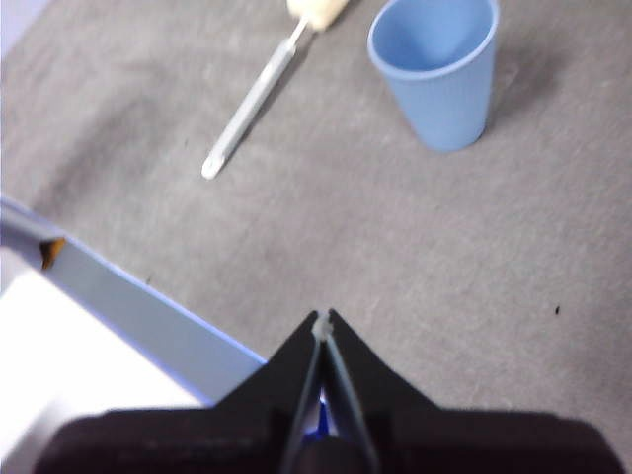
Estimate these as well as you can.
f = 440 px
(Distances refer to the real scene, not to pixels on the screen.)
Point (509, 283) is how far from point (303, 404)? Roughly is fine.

261 millimeters

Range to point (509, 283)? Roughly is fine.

312 millimeters

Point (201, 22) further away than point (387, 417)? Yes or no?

yes

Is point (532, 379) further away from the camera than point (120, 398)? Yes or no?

no

